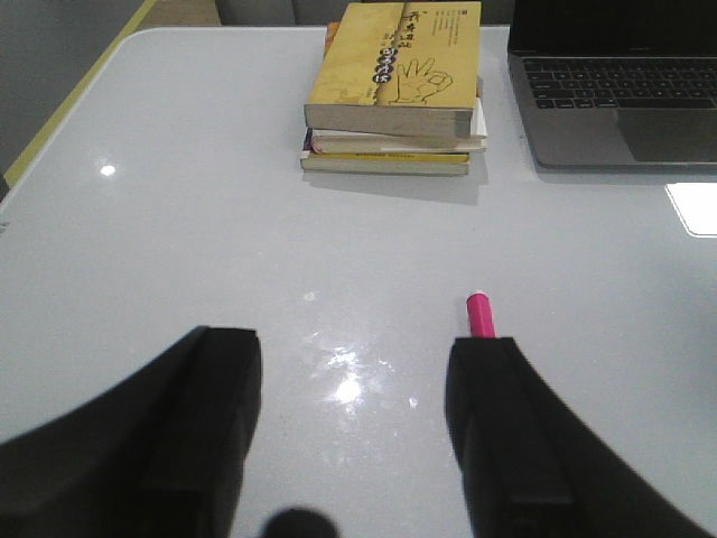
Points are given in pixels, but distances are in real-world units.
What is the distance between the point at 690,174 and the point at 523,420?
495 mm

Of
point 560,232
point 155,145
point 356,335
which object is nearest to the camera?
point 356,335

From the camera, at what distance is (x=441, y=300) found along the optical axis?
1.327 feet

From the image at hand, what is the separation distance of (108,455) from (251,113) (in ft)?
1.80

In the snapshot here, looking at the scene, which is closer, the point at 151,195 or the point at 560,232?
the point at 560,232

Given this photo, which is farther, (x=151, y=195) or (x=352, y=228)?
(x=151, y=195)

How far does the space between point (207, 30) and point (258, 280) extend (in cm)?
44.7

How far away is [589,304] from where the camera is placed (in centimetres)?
39.8

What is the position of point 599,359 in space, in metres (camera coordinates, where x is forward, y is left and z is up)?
(0.367, -0.159, -0.076)

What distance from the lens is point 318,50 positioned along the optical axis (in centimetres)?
68.0

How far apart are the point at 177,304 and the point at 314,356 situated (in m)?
0.11

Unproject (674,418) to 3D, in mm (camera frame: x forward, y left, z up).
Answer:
(336, -191, -106)

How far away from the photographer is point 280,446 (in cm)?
33.0

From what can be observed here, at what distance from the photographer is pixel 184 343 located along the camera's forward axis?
0.11 meters

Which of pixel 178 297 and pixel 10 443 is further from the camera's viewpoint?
pixel 178 297

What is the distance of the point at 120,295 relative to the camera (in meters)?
0.42

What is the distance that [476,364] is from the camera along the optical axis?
0.10 meters

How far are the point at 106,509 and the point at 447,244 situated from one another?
0.39 meters

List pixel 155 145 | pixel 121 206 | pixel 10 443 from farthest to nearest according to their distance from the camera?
pixel 155 145
pixel 121 206
pixel 10 443

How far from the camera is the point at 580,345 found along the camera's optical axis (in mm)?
374

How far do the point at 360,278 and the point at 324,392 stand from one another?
0.10 metres

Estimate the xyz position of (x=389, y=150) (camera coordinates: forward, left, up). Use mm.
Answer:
(498, -27, 85)

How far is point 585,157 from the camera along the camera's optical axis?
1.645 ft
